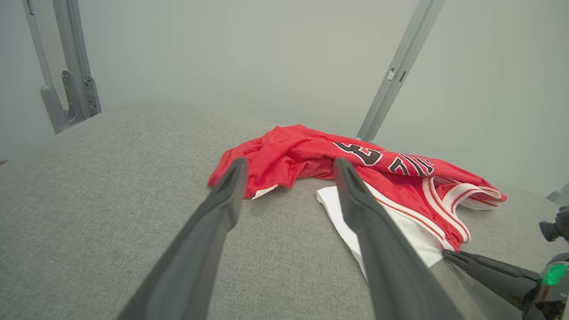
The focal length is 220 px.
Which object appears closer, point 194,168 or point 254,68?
point 194,168

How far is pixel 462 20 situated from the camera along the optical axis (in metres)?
0.54

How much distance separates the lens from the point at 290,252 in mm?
212

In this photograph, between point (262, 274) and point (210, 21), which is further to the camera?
point (210, 21)

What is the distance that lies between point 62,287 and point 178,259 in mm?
174

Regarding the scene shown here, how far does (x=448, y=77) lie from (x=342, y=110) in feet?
1.05

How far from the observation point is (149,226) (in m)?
0.20

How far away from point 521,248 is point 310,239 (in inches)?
13.07

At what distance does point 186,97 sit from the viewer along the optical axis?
27.51 inches

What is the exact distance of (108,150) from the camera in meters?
0.27

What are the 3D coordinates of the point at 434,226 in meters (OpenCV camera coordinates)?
(0.186, 0.090, 0.264)

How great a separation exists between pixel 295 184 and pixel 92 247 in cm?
21.4

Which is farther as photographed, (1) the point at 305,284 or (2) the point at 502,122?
(2) the point at 502,122

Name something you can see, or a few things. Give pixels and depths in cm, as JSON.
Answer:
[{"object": "garment", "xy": [302, 156], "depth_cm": 29.0}]

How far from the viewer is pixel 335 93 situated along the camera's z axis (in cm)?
68.4

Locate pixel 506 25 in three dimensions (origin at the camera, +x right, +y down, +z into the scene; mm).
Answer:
(582, -337, 533)

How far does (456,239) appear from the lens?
0.866 feet

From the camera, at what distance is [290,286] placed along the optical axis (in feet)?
0.61
